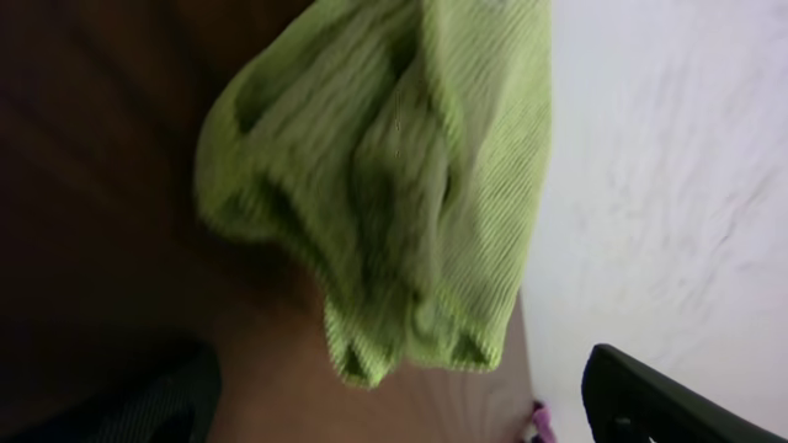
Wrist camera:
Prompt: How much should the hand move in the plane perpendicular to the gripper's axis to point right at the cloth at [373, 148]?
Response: 4 millimetres to the left; 48 millimetres up

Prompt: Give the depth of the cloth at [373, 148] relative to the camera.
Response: approx. 88 millimetres

